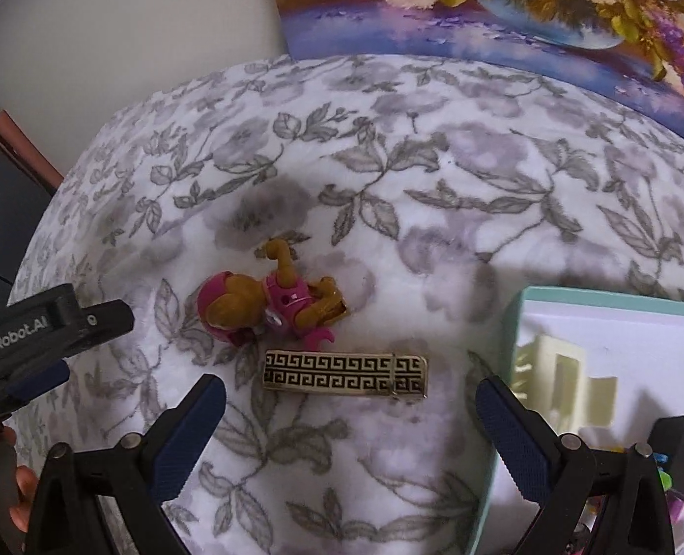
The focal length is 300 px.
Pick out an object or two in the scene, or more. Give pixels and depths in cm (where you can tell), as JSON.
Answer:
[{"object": "fleecy blanket", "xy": [392, 198], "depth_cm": 18.6}, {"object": "plain cream wall", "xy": [146, 41]}]

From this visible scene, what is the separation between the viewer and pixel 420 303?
6.12 inches

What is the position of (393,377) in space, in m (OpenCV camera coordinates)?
(0.023, 0.045, 0.129)

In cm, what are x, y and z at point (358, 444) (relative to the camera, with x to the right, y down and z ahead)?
(0.8, 8.2, 13.3)

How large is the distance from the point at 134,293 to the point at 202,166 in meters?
0.132

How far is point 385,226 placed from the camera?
17.8 cm

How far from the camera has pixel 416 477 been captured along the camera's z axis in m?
0.119

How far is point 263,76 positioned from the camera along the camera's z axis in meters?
0.311

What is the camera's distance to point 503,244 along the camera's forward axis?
6.13 inches

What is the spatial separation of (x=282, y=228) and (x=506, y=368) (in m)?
0.156

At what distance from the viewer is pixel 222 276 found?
0.150 m

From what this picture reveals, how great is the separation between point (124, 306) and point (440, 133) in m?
0.224

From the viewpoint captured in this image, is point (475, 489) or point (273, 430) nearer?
point (475, 489)

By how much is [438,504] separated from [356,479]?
0.043m

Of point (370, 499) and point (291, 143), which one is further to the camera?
point (291, 143)

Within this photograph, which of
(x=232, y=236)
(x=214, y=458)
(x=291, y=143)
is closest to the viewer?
(x=214, y=458)

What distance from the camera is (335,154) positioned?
0.195 meters

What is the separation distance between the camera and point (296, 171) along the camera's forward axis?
0.198 metres
